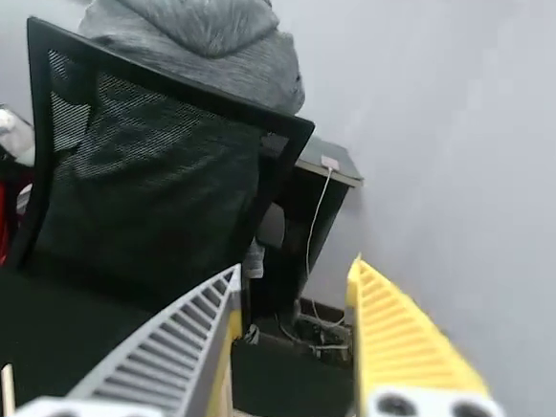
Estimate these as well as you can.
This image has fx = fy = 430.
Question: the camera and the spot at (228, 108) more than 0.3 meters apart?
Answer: Yes.

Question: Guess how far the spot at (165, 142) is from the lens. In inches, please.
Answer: 26.9 inches.

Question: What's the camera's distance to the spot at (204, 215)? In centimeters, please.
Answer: 75.2 centimeters.

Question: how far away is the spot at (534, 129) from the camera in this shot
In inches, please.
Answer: 44.1 inches.

